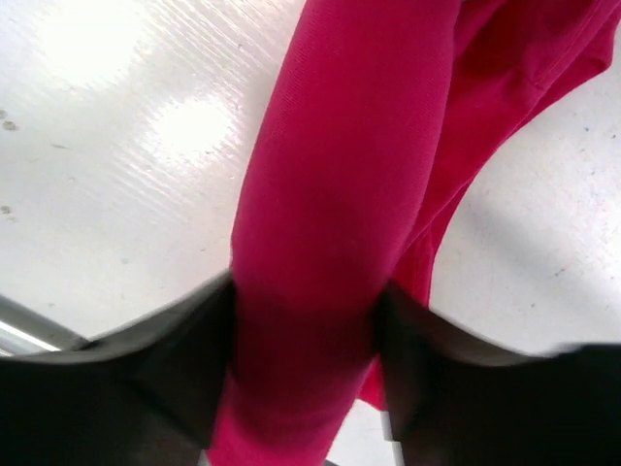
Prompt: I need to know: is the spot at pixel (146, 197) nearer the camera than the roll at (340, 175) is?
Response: No.

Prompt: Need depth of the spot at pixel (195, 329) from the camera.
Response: 3.8 inches.

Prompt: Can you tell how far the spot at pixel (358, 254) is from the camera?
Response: 4.5 inches.

